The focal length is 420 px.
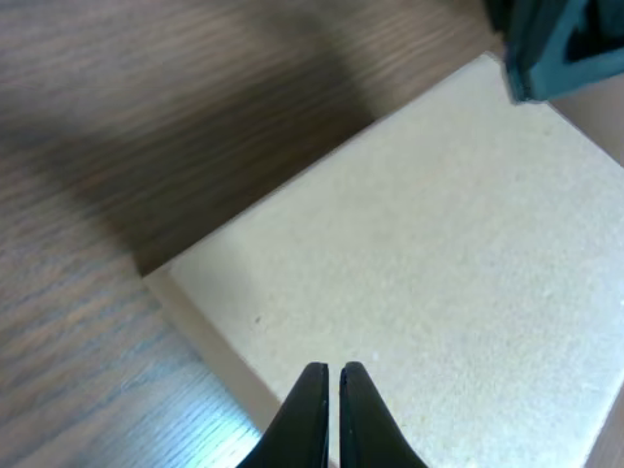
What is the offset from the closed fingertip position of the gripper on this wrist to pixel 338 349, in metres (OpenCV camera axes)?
(0.005, 0.002, 0.037)

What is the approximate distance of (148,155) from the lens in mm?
230

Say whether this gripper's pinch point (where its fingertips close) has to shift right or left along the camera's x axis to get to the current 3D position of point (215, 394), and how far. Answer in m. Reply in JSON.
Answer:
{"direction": "left", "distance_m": 0.056}

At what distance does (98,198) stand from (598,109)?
1.682 feet

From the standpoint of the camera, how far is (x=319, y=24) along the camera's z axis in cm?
29.3

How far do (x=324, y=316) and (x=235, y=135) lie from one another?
154mm

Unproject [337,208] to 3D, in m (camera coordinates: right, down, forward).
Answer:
(0.009, -0.009, 0.153)

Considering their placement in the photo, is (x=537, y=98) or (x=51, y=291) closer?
(x=537, y=98)

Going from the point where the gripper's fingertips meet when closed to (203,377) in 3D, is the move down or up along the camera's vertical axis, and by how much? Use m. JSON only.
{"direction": "down", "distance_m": 0.043}

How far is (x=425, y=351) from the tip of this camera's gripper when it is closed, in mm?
55

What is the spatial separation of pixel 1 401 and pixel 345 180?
0.176 m

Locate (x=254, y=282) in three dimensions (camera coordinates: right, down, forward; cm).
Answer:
(-1.8, 1.5, 13.6)

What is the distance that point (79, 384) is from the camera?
20.2 cm

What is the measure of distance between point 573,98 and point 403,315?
0.427 meters

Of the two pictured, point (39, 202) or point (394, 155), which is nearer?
point (394, 155)

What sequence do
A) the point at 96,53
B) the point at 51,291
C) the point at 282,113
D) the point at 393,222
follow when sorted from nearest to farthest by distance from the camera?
the point at 393,222 → the point at 51,291 → the point at 96,53 → the point at 282,113

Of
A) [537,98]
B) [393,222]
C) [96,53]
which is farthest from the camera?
[96,53]

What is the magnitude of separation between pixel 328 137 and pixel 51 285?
180mm

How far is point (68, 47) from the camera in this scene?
21.8 centimetres

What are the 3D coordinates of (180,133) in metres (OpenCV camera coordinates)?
(-0.073, -0.056, 0.239)

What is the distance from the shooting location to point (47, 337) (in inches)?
7.82

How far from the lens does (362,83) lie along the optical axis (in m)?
0.304

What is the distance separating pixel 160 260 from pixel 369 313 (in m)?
0.132

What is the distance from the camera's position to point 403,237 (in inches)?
6.02

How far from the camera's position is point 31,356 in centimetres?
19.5

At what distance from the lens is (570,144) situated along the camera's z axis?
0.182 m

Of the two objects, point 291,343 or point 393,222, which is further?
point 393,222
